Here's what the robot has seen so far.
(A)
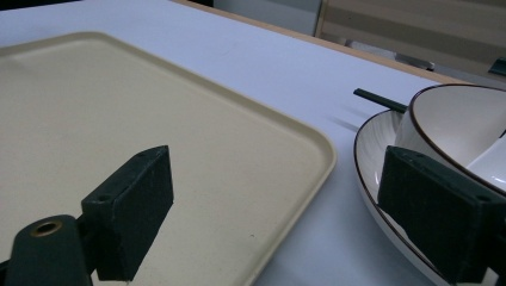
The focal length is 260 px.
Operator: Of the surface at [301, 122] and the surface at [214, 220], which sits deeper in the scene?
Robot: the surface at [301, 122]
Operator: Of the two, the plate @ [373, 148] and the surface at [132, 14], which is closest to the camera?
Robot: the plate @ [373, 148]
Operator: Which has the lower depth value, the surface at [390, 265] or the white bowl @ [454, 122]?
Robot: the surface at [390, 265]
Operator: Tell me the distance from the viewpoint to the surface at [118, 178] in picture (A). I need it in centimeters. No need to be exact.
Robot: 7 cm
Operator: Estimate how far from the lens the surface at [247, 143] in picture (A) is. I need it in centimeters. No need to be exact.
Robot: 21 cm
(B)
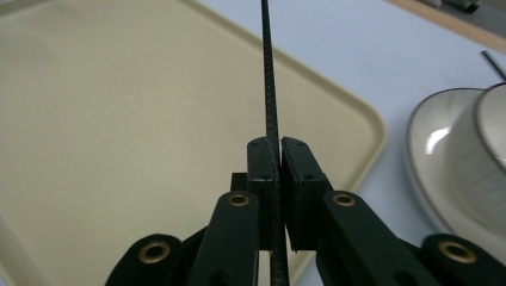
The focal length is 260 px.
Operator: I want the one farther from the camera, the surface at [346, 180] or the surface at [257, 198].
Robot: the surface at [346, 180]
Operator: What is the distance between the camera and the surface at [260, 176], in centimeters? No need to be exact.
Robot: 8 cm
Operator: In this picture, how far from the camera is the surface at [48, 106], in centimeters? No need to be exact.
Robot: 21 cm
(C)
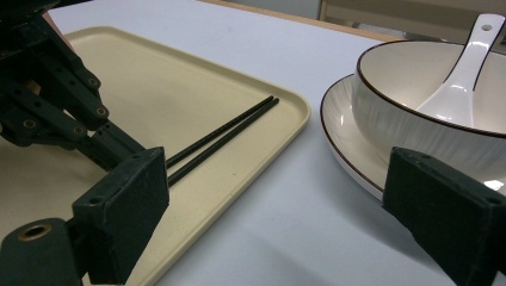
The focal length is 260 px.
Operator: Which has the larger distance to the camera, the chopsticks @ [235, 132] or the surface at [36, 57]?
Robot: the chopsticks @ [235, 132]
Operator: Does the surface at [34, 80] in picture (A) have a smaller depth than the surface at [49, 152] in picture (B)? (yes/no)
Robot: no
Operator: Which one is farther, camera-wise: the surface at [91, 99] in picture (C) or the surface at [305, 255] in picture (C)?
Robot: the surface at [91, 99] in picture (C)
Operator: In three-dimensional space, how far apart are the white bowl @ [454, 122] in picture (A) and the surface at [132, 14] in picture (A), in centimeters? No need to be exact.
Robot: 51 cm
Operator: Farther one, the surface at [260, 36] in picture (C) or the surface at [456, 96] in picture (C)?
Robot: the surface at [260, 36] in picture (C)
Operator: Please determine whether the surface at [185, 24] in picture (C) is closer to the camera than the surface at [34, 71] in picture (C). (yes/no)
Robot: no
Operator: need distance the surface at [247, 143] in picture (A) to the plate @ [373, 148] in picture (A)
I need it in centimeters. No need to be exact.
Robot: 10 cm
